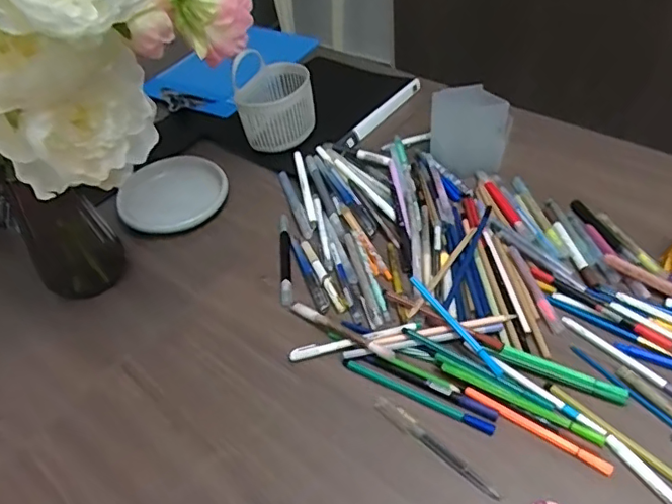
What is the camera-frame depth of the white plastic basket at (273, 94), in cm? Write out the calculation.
Edge pixels: (256, 49), (256, 151)
Real span across the view ≈ 15.7 cm
Span in pixels = 151 - 49 = 102 px
Focal length ≈ 560 px
Depth = focal length · real span / span in pixels = 560 · 15.7 / 102 = 86.2 cm
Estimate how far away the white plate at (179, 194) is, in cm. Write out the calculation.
Edge pixels: (117, 212), (228, 180)
Real span across the view ≈ 16.6 cm
Span in pixels = √((228 - 117)² + (212 - 180)²) = 116 px
Depth = focal length · real span / span in pixels = 560 · 16.6 / 116 = 80.1 cm
